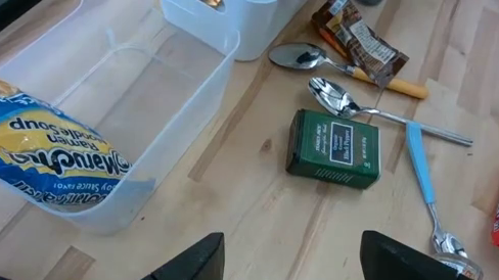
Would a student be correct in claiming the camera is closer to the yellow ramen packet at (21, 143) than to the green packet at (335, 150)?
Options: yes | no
yes
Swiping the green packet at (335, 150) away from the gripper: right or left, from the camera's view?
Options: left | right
right
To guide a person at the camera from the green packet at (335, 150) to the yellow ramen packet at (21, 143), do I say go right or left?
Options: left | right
left
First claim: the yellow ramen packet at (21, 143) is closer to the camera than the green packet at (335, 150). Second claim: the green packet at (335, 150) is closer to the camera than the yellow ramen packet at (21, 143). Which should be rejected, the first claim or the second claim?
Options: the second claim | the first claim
the second claim
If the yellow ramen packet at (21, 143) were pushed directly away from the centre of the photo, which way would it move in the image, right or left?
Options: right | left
left
